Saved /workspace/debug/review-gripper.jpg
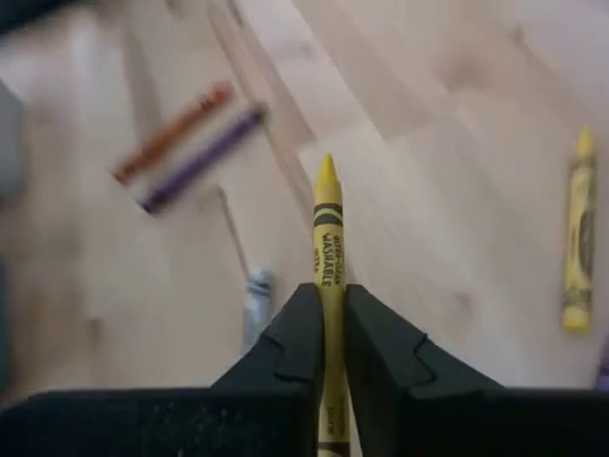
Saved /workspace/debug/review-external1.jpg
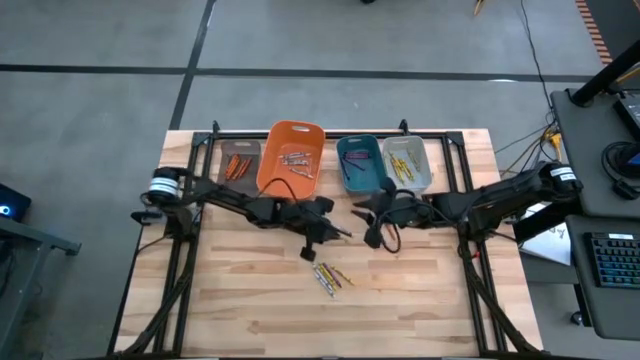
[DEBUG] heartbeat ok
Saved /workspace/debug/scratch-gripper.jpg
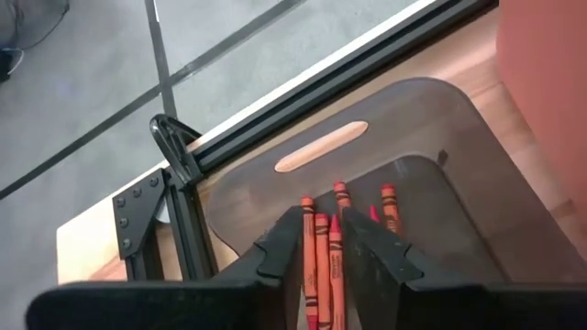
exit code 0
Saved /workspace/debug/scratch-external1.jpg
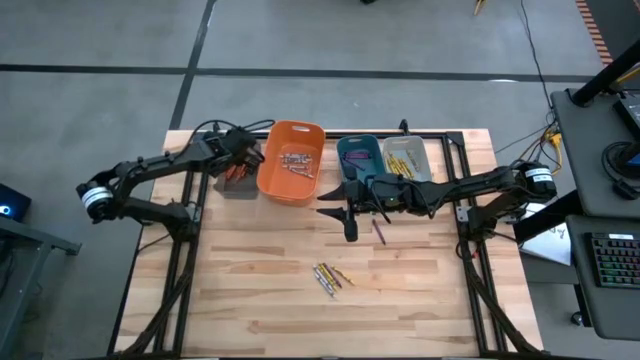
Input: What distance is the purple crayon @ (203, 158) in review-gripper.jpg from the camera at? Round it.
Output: 0.23 m
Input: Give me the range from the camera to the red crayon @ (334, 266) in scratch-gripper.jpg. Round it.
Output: 0.19 m
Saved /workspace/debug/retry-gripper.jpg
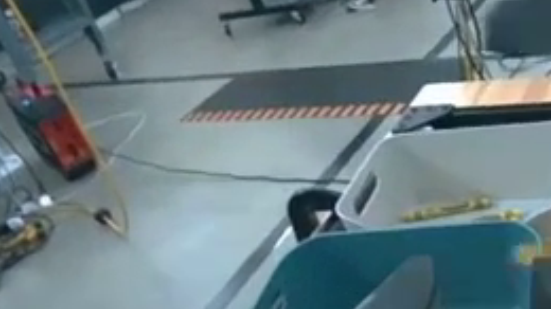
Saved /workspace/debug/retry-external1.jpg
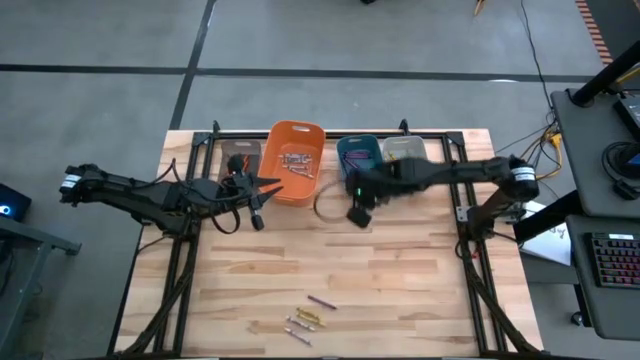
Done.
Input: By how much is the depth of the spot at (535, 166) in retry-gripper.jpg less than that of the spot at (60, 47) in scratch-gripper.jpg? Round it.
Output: 1.52 m
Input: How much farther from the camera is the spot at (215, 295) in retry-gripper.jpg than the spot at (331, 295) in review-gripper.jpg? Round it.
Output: 2.10 m
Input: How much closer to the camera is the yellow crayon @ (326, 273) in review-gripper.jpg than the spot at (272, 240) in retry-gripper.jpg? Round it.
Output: 2.25 m
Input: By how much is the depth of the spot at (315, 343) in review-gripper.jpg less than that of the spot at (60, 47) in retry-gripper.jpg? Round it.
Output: 5.25 m
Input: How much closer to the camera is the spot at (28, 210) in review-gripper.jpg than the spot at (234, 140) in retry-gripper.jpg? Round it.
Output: 2.91 m
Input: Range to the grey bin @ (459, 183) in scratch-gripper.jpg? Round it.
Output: 0.19 m
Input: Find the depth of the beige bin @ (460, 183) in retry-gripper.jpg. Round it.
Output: 0.64 m
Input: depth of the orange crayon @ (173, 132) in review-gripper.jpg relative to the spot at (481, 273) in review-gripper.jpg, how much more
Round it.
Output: 0.08 m
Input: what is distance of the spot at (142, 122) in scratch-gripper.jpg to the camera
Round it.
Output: 1.54 m
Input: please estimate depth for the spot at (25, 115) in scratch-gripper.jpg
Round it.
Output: 2.03 m
